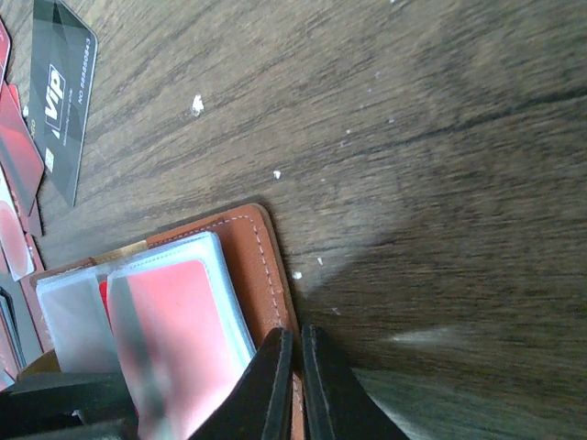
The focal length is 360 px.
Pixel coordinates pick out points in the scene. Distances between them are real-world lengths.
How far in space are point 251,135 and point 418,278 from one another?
2.17 inches

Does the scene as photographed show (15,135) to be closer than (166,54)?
No

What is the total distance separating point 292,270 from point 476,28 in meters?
0.067

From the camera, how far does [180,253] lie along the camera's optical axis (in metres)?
0.108

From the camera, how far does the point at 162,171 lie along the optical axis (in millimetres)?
124

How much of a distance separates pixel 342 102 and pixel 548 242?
4.8 centimetres

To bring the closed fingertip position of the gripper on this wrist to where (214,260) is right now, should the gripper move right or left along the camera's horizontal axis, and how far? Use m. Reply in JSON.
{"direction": "left", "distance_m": 0.023}

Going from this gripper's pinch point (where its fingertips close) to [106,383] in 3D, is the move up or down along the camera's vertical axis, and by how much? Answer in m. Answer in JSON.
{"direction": "down", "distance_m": 0.029}

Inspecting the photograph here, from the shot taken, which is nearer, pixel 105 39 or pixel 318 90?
pixel 318 90

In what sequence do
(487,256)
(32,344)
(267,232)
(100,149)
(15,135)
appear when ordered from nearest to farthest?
(487,256) < (267,232) < (100,149) < (15,135) < (32,344)

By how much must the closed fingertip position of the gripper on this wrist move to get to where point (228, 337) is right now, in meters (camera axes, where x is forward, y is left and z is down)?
(0.007, 0.020, -0.001)

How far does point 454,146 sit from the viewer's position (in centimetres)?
6.6

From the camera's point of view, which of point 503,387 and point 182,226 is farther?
point 182,226

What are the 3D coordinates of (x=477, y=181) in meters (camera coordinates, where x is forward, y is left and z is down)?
(0.065, -0.034, -0.007)

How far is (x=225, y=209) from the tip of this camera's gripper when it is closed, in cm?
4.5

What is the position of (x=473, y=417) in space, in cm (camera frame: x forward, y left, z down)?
(7.5, -3.8, 4.2)

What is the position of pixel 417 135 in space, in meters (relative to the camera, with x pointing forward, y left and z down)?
(0.070, -0.025, -0.017)

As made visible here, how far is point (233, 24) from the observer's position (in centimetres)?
9.2

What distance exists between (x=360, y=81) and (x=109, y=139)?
0.359 feet

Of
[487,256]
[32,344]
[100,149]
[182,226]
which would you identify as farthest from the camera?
[32,344]

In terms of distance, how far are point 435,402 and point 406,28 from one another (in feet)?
0.258

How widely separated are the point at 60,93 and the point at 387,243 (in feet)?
0.521

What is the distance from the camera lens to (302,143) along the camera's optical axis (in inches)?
3.41

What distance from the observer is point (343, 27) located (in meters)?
0.074

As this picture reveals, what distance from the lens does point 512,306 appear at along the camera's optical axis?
0.066m

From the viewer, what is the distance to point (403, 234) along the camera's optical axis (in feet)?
0.249

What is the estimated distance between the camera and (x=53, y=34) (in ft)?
0.492
